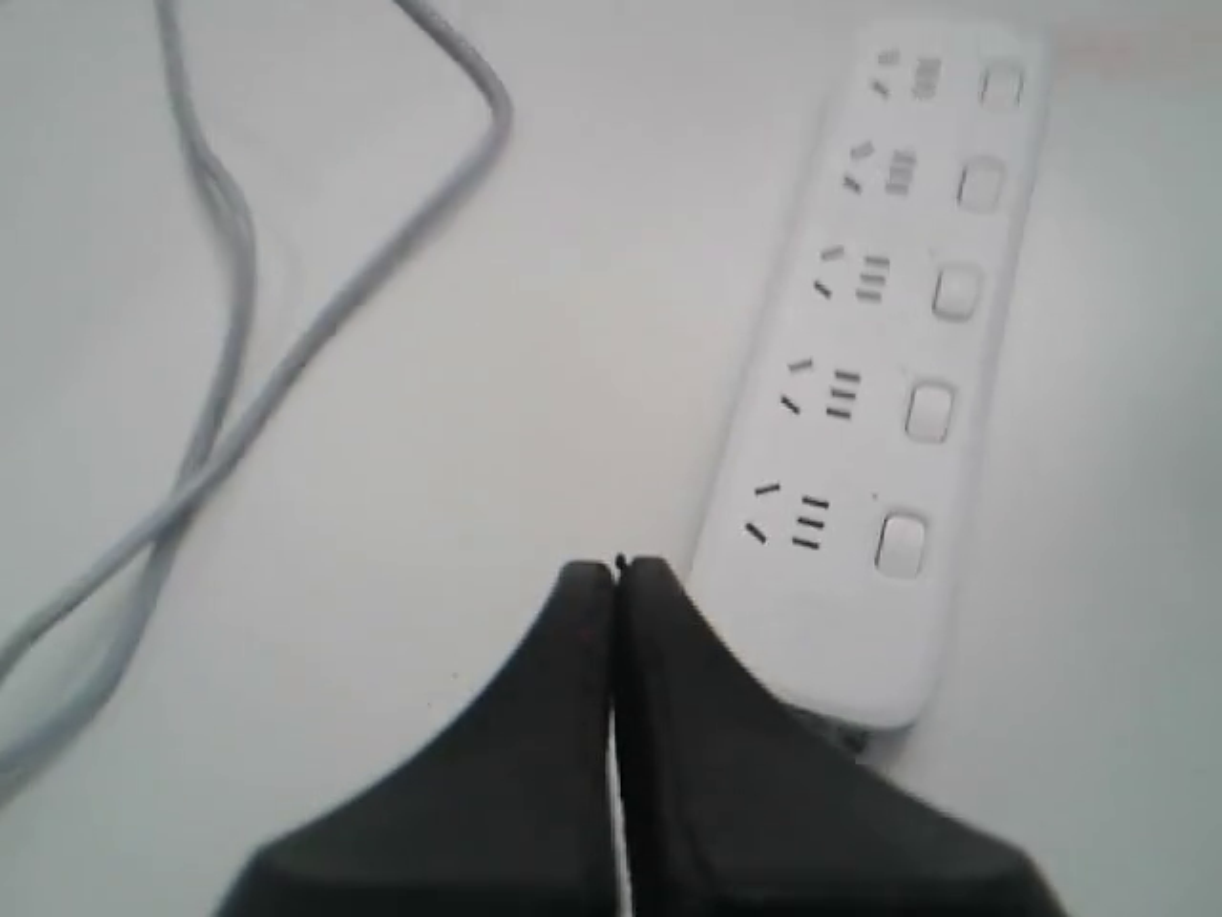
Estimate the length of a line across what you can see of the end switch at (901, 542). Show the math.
Real size: about 1.8 cm
Edges: (895, 575), (907, 515)
Size in pixels = sqrt((907 - 895)^2 + (575 - 515)^2) = 61 px
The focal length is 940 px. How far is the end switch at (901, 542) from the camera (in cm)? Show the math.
Depth = focal length * real size / size in pixels = 940 * 1.8 / 61 = 27.7 cm
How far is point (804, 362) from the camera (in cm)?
29.5
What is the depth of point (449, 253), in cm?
37.3
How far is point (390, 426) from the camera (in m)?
0.345
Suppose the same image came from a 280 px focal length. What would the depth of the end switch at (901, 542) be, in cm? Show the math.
Depth = focal length * real size / size in pixels = 280 * 1.8 / 61 = 8.3 cm
